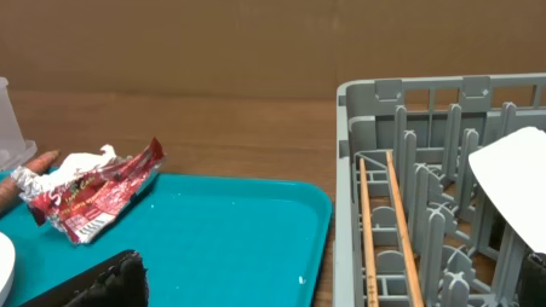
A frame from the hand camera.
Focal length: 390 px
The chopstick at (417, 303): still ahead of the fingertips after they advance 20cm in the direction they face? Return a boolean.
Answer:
false
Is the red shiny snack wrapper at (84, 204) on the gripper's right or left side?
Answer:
left
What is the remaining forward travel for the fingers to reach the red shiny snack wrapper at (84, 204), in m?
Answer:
approximately 0.238m
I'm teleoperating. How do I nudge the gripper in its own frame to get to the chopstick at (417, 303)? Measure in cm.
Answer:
5.3cm right, 13.3cm down and 10.8cm forward
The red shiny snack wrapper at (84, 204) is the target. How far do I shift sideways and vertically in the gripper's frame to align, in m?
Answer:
0.241m left and 0.152m down
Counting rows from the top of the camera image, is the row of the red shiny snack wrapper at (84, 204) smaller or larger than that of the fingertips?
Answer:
smaller
